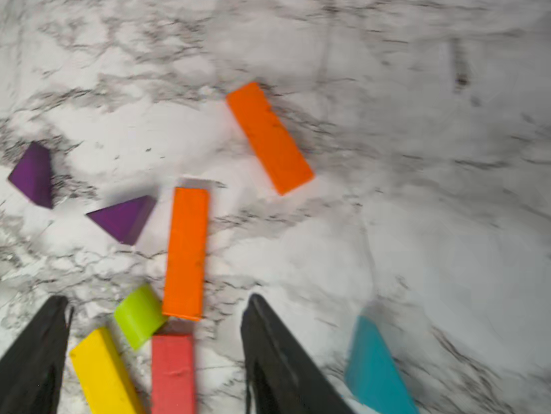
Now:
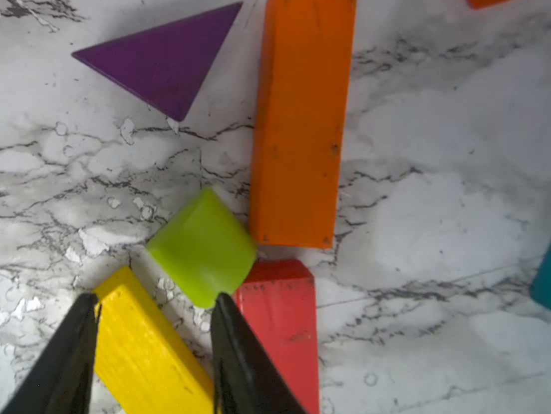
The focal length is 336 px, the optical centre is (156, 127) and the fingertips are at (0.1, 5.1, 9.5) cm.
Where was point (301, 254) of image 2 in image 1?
[195, 330]
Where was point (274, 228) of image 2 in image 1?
[170, 306]
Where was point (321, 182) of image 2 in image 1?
[193, 281]
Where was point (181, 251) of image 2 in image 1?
[125, 315]
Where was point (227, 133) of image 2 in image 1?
[158, 255]
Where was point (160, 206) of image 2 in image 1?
[124, 293]
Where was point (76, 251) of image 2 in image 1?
[82, 315]
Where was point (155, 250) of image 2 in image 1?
[114, 312]
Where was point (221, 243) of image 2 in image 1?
[142, 309]
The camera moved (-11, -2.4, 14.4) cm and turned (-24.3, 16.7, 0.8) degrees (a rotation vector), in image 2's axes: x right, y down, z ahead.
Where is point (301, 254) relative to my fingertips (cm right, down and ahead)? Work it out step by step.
In image 1: (195, 330)
Lens distortion: small
With the camera's turn undone = (195, 330) rotated by (24.3, -16.7, -0.8) degrees = (98, 168)
Parallax in x = 98 - 301 = -203 px
Pixels from centre = 98 - 156 = -58 px
Depth = (focal length × move right - pixels from centre × move ahead) / parallax = (336 × (-11) - (-58) × 14.4) / (-203) = (-3696 - (-835.2)) / (-203) = -2860.8 / (-203) = 14.1 cm
Right of the camera ≈ 6.1 cm
Down from the camera ≈ 5.0 cm
From the fingertips = (right, down, depth) - fingertips = (6.1, 5.0, 14.1) - (0.1, 5.1, 9.5) = (6.0, -0.1, 4.6) cm
Between the fingers? no
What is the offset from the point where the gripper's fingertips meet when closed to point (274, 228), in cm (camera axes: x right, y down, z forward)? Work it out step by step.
In image 1: (170, 306)
Lens distortion: small
With the camera's turn undone = (170, 306) rotated by (24.3, -16.7, -0.8) degrees = (74, 151)
Parallax in x = 74 - 274 = -200 px
Pixels from centre = 74 - 156 = -82 px
Depth = (focal length × move right - pixels from centre × move ahead) / parallax = (336 × (-11) - (-82) × 14.4) / (-200) = (-3696 - (-1180.8)) / (-200) = -2515.2 / (-200) = 12.6 cm
Right of the camera ≈ 4.4 cm
Down from the camera ≈ 3.5 cm
From the fingertips = (right, down, depth) - fingertips = (4.4, 3.5, 12.6) - (0.1, 5.1, 9.5) = (4.3, -1.6, 3.1) cm
Between the fingers? no
